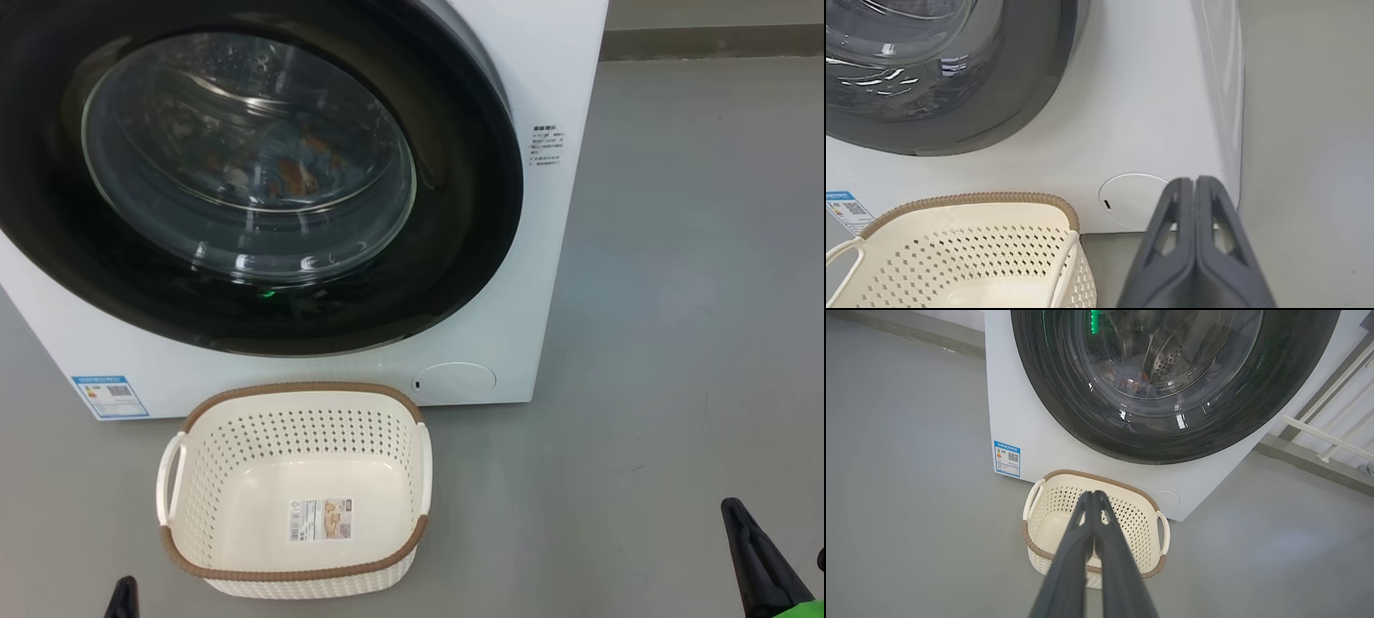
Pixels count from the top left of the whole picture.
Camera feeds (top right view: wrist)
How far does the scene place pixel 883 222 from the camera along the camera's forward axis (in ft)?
2.001

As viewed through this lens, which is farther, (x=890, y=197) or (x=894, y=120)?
(x=890, y=197)

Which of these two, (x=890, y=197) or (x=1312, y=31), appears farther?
(x=1312, y=31)

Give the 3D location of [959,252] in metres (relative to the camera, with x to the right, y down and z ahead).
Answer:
(-0.173, 0.123, 0.651)

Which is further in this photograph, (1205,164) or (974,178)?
(974,178)

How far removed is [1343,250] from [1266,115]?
262 millimetres

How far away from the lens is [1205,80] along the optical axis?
0.428m

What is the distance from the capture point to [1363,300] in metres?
0.478

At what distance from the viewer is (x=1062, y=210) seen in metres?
0.520

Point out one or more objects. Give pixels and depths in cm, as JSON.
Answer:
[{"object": "basket", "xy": [946, 202], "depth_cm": 60.7}]

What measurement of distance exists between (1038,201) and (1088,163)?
69mm

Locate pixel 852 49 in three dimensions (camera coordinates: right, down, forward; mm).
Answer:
(-242, -105, 509)

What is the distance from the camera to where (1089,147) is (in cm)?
52.5

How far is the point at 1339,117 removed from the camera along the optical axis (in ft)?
2.223

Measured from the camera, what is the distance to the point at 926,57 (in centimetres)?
47.0

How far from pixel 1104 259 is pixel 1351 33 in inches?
24.16

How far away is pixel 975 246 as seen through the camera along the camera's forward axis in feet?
2.093

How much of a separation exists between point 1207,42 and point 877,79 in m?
0.318
